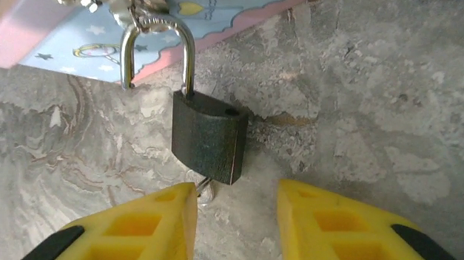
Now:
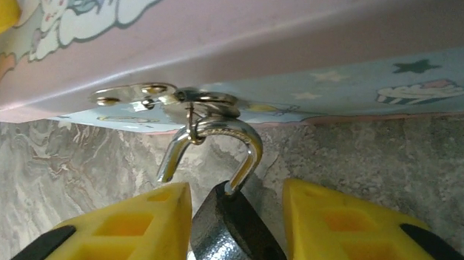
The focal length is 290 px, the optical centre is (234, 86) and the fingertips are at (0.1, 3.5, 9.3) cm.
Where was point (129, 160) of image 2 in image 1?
[109, 130]
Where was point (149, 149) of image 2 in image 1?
[124, 115]
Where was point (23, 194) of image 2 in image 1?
[27, 195]
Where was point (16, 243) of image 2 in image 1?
[27, 239]
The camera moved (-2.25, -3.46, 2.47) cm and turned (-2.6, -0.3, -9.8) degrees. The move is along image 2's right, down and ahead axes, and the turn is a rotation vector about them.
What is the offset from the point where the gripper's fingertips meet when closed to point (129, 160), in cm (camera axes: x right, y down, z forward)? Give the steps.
In image 1: (109, 130)
Lens distortion: small
Without the rotation = (109, 130) rotated by (2.6, 0.3, 9.8) degrees = (107, 95)
Shift in y = 95 - 160 = -65 px
Pixels from centre = 95 - 86 = 9 px
Depth = (focal length * move down - pixels from centre * move ahead) / shift = (290 * (-3.46) - 9 * 2.47) / (-65) = (-1003.4 - 22.23) / (-65) = -1025.63 / (-65) = 15.8 cm
Right of the camera = (x - centre x) * depth / focal length = (129 - 234) * 15.8 / 290 = -5.7 cm
Down from the camera = (y - centre y) * depth / focal length = (160 - 86) * 15.8 / 290 = 4.0 cm
From the fingertips = (right, down, depth) - fingertips = (-5.7, 4.0, 15.8) - (0.1, 3.5, 9.3) = (-5.8, 0.5, 6.5) cm
Between the fingers? no
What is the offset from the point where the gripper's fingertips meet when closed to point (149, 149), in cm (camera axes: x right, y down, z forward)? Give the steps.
In image 1: (124, 115)
Lens distortion: small
Without the rotation = (124, 115) rotated by (2.6, 0.3, 9.8) degrees = (124, 83)
Shift in y = 83 - 149 = -66 px
Pixels from centre = 83 - 86 = -3 px
Depth = (focal length * move down - pixels from centre * move ahead) / shift = (290 * (-3.46) - (-3) * 2.47) / (-66) = (-1003.4 - (-7.41)) / (-66) = -995.99 / (-66) = 15.1 cm
Right of the camera = (x - centre x) * depth / focal length = (149 - 234) * 15.1 / 290 = -4.4 cm
Down from the camera = (y - centre y) * depth / focal length = (149 - 86) * 15.1 / 290 = 3.3 cm
From the fingertips = (right, down, depth) - fingertips = (-4.4, 3.3, 15.1) - (0.1, 3.5, 9.3) = (-4.5, -0.2, 5.8) cm
Between the fingers? no
